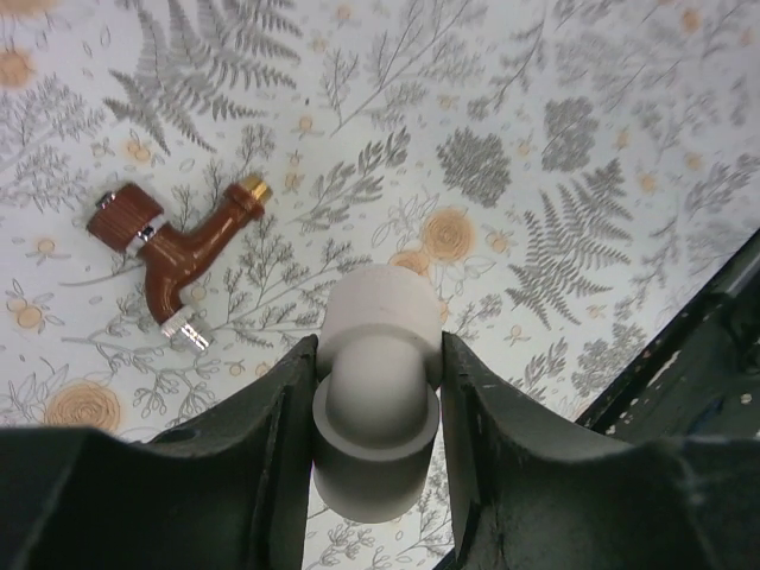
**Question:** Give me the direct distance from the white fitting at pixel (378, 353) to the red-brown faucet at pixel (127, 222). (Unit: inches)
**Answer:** About 8.0 in

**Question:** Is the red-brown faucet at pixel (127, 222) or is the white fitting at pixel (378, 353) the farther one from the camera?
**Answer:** The red-brown faucet

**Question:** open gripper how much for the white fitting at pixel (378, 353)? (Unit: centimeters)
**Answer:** About 3.2 cm

